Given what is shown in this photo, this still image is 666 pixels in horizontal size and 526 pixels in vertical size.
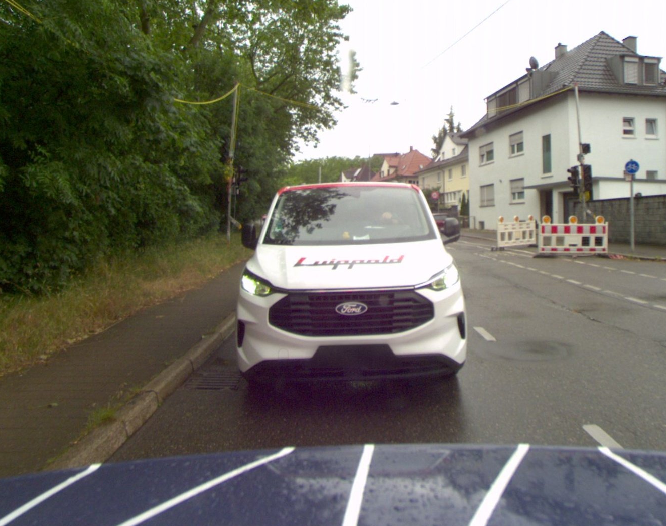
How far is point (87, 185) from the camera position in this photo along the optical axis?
5780 mm

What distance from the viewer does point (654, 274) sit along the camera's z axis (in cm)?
1047

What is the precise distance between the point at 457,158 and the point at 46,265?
4757cm

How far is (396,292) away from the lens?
350cm

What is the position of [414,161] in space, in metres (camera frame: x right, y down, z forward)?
(13.48, -16.42, 71.76)

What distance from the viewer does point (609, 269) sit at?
11621 mm

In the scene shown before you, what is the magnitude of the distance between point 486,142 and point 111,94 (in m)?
30.4

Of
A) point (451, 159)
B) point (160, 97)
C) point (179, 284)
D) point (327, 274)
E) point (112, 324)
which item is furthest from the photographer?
point (451, 159)

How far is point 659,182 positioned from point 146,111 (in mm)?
22034

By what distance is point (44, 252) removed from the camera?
732 centimetres

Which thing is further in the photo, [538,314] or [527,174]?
[527,174]

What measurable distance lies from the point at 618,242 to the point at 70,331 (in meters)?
17.5

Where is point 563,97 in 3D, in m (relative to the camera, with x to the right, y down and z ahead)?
(12.31, -8.77, 22.58)

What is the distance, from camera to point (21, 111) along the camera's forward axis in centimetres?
582

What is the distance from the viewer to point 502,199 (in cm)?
2973

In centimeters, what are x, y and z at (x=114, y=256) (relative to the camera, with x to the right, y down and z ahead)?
(-453, -17, 1005)

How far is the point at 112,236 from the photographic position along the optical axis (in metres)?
9.94

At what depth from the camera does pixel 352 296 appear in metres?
3.50

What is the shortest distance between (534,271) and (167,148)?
30.3 ft

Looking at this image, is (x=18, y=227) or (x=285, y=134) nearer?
(x=18, y=227)

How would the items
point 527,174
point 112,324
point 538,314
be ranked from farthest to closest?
point 527,174 → point 538,314 → point 112,324

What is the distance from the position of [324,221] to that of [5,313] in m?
5.00

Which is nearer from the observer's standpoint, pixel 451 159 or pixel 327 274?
pixel 327 274
